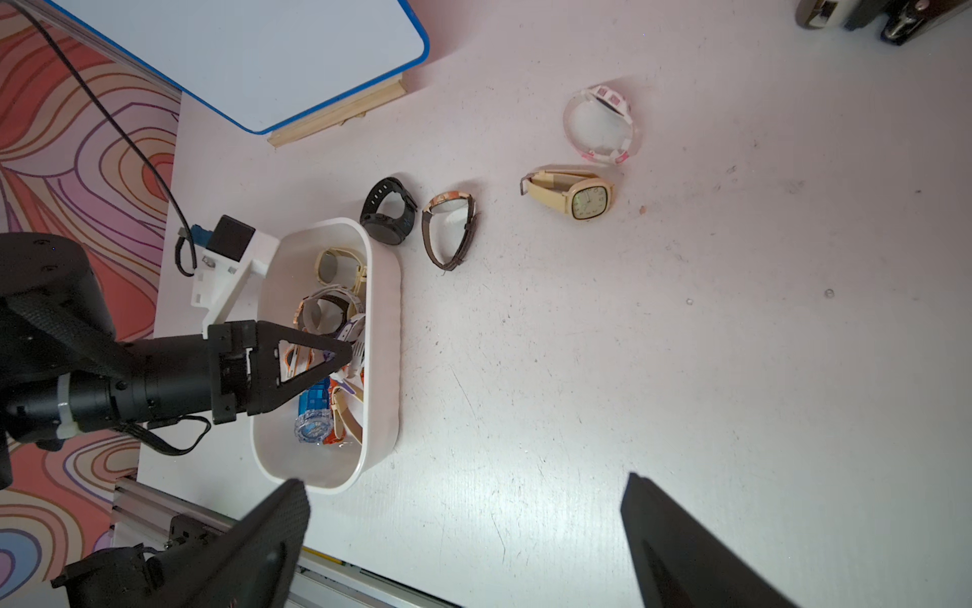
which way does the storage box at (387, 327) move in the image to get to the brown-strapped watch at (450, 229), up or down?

up

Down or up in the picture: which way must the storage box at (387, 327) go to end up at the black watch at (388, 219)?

up

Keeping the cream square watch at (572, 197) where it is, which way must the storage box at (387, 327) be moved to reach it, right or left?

right

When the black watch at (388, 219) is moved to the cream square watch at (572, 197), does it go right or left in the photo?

right

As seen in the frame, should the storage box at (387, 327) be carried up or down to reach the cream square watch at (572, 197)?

up

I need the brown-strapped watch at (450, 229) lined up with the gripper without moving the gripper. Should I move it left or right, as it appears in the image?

right

